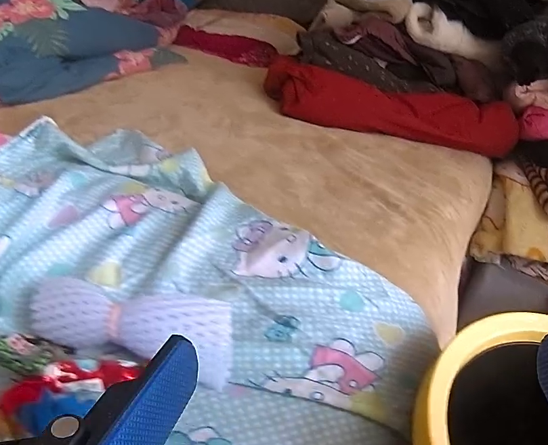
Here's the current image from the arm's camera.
point 326,141 distance from lens = 711 mm
point 530,360 depth from viewpoint = 317 mm
camera range to the bed at pixel 334,176 = 593 mm
